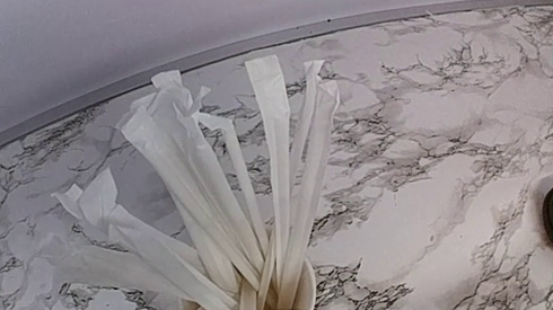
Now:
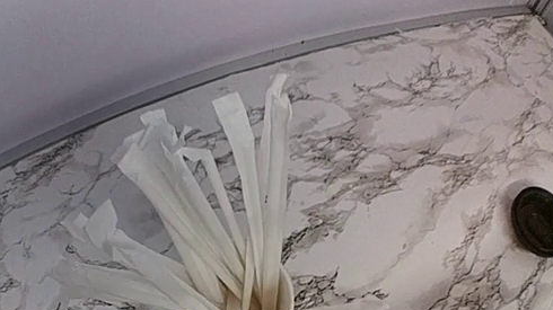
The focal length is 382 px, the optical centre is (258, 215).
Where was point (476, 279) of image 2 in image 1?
[505, 277]
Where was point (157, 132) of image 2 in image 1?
[170, 95]
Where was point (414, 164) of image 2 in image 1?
[444, 151]
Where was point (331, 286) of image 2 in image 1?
[353, 278]
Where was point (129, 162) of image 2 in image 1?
[135, 128]
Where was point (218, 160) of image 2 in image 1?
[238, 137]
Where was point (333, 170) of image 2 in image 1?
[359, 154]
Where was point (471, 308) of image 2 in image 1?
[498, 308]
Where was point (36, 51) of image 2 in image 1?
[47, 20]
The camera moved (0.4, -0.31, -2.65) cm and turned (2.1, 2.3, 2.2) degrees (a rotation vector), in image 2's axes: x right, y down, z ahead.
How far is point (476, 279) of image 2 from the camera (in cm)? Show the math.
In image 1: (505, 277)
Lens distortion: too large to triangulate
Estimated depth ≈ 36.7 cm
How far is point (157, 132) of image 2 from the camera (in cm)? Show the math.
In image 1: (170, 95)
Lens distortion: too large to triangulate
Estimated depth ≈ 18.7 cm
